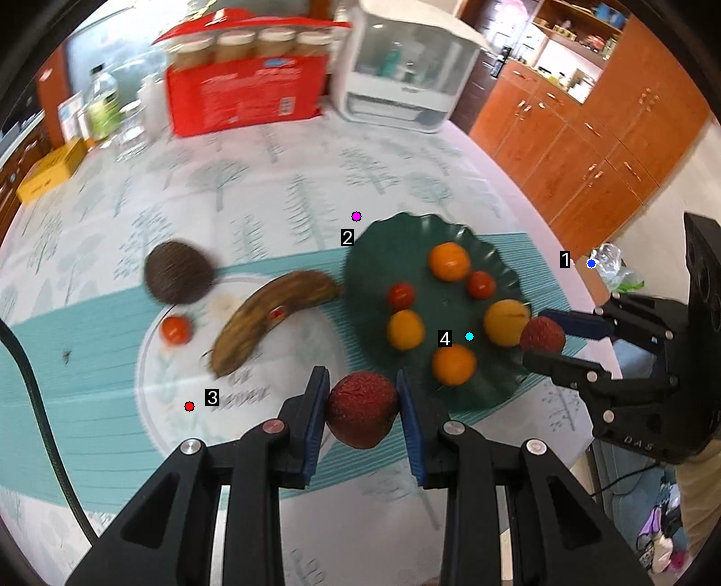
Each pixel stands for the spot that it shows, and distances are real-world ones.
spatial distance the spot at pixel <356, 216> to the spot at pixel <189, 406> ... 0.29 meters
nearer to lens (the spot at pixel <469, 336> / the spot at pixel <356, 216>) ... The spot at pixel <469, 336>
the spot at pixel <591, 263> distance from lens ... 1.08 meters
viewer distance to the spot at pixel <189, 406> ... 0.19 meters
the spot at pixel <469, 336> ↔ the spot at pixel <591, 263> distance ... 1.40 meters
